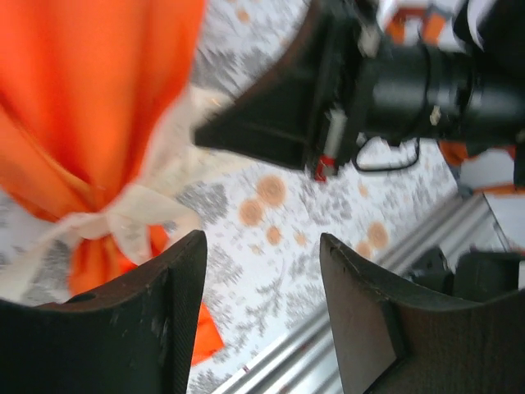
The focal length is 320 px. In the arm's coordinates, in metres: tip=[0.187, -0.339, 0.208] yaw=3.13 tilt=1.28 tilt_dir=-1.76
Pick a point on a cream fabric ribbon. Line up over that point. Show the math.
Cream fabric ribbon: pixel (174, 164)
Going straight down, the gripper lands at: (163, 279)
Gap right in the image ≈ -0.022 m (as if seen from straight overhead; perspective puts the point's pixel right of the landing spot)
Gap up in the image ≈ 0.076 m
Image right, in the arm's axes = (cos(yaw), sin(yaw)) = (cos(3.13), sin(3.13)) = (-1.000, 0.012)
Image up, in the arm's axes = (-sin(yaw), cos(yaw)) = (-0.012, -1.000)
Move = gap right × image right + gap up × image up = -0.022 × (-1.000, 0.012) + 0.076 × (-0.012, -1.000) = (0.021, -0.076) m
Goal = tip + move = (0.187, -0.339) + (0.021, -0.076) = (0.208, -0.415) m
Length of the move = √(0.021² + (-0.076)²) = 0.079 m
Lined up before moving (within 0.02 m)? 0.079 ≥ 0.02, so no
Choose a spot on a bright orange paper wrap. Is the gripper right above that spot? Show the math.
Bright orange paper wrap: pixel (93, 69)
Going straight down, the gripper lands at: (163, 279)
Gap right in the image ≈ -0.092 m
Gap up in the image ≈ 0.164 m
Image right, in the arm's axes = (cos(yaw), sin(yaw)) = (cos(3.13), sin(3.13)) = (-1.000, 0.012)
Image up, in the arm's axes = (-sin(yaw), cos(yaw)) = (-0.012, -1.000)
Move = gap right × image right + gap up × image up = -0.092 × (-1.000, 0.012) + 0.164 × (-0.012, -1.000) = (0.090, -0.165) m
Goal = tip + move = (0.187, -0.339) + (0.090, -0.165) = (0.277, -0.504) m
Length of the move = √(0.090² + (-0.165)²) = 0.188 m
Lined up (within 0.02 m)? 0.188 ≥ 0.02, so no
